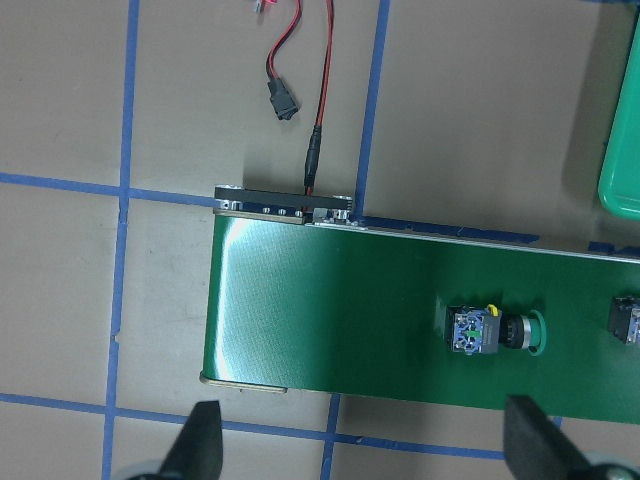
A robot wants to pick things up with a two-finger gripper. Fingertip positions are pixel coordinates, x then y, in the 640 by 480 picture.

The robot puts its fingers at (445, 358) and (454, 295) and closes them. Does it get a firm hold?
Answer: Yes

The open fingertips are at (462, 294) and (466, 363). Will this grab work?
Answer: Yes

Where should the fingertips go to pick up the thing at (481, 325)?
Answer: [[477, 287], [484, 368]]

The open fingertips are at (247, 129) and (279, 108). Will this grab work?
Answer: No

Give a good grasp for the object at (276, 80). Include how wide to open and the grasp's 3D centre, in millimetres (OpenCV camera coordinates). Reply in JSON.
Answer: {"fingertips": [[262, 111], [299, 88]], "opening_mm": 42, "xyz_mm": [-41, -139, 454]}

